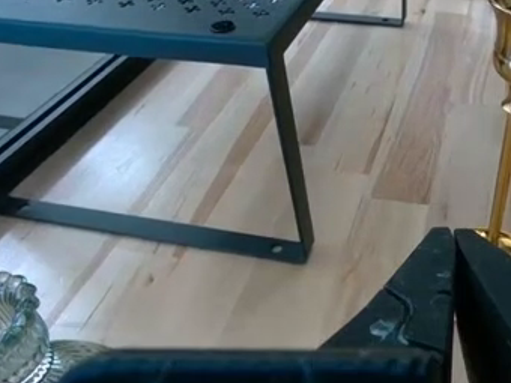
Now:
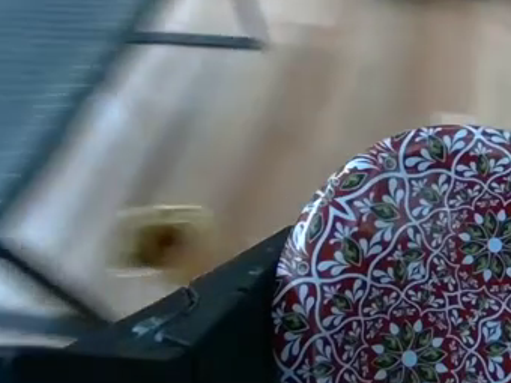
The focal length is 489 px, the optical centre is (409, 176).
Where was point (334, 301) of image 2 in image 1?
moved
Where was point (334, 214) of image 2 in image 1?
moved
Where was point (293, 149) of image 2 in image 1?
[459, 102]
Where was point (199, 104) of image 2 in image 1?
[350, 64]
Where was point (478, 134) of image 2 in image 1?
moved
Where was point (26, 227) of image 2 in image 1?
[183, 152]
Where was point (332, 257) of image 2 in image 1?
moved
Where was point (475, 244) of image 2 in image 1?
out of view
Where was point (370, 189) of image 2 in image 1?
moved
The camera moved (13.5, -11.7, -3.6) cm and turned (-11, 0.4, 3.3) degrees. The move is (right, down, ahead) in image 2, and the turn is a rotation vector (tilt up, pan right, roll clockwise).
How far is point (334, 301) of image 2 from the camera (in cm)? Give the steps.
In image 1: it moved, so can't triangulate
Estimated depth ≈ 7.1 cm
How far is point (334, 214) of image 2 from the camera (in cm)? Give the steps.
In image 1: it moved, so can't triangulate
Estimated depth ≈ 7.2 cm
